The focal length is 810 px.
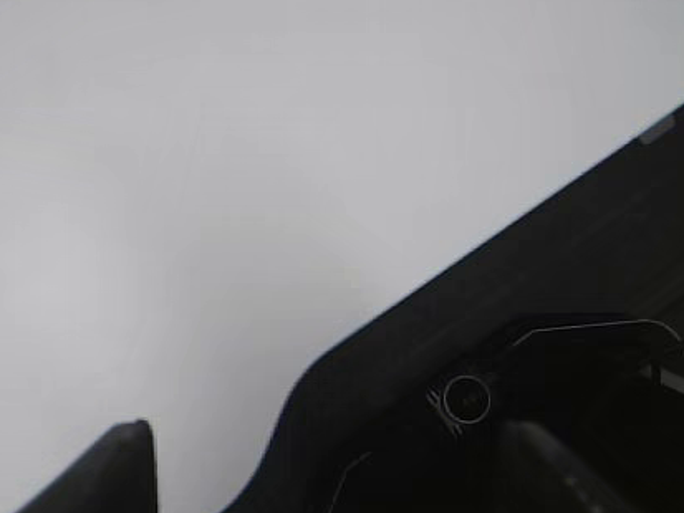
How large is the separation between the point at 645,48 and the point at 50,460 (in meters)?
0.276

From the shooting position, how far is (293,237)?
30.3 centimetres

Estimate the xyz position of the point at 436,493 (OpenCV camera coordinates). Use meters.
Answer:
(0.102, 0.259, 0.892)

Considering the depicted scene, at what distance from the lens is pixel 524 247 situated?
109.4 centimetres

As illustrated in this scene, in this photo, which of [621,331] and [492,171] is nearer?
[492,171]

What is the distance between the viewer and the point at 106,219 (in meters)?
0.295

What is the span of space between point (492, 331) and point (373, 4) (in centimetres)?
78.6

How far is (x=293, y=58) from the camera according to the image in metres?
0.318

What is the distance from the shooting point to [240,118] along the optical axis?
12.21 inches

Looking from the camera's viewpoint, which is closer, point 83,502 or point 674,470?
point 83,502

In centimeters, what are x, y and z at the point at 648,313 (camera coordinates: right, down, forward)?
(40.3, 7.6, 109.9)

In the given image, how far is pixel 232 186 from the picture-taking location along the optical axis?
0.304 metres

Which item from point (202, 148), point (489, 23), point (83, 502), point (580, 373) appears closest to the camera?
point (83, 502)

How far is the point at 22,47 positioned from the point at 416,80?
0.496ft

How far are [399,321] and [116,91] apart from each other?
0.775 meters

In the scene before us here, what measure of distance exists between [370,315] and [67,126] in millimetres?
133

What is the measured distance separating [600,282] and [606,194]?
0.123 metres

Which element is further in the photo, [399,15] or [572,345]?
[572,345]

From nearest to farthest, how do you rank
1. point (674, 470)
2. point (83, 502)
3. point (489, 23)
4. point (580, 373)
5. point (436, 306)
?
1. point (83, 502)
2. point (489, 23)
3. point (674, 470)
4. point (580, 373)
5. point (436, 306)

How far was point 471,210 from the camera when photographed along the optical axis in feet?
1.027

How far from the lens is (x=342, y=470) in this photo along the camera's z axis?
0.954m

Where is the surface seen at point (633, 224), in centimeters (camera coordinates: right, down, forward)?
(39.2, -4.3, 112.3)

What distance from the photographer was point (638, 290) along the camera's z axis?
1.104 m
